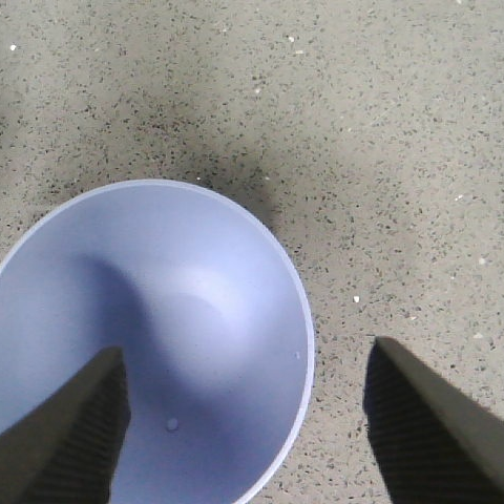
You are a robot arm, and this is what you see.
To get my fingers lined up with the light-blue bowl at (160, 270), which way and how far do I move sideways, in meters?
0.050 meters to the left.
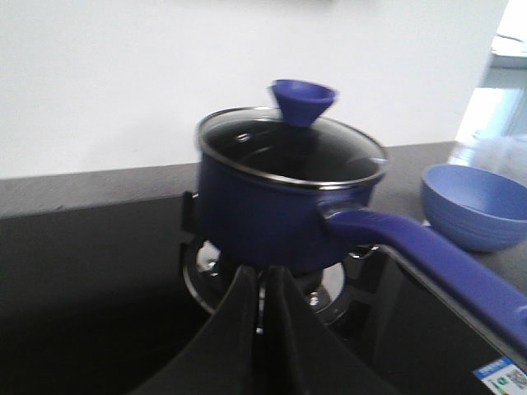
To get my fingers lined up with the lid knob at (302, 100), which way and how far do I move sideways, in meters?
0.033 meters to the right.
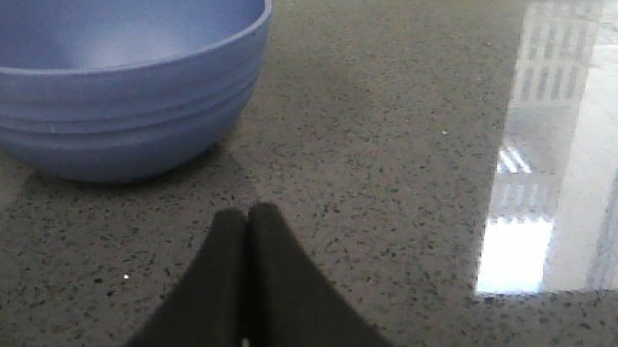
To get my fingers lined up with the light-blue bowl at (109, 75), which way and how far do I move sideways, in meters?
0.048 meters to the left.
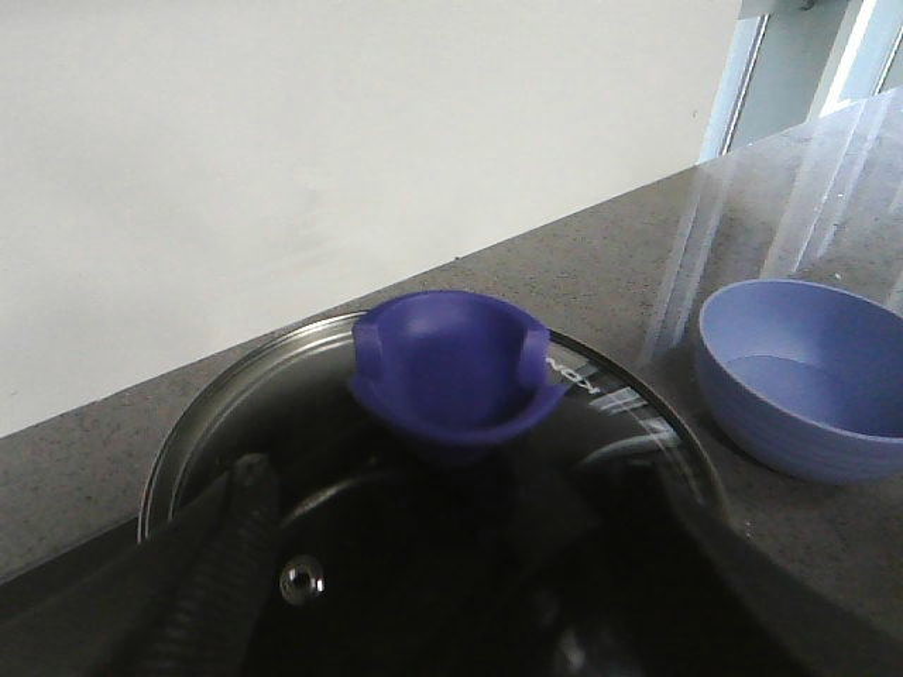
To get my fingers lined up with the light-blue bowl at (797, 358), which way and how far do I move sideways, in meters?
0.245 meters to the right.
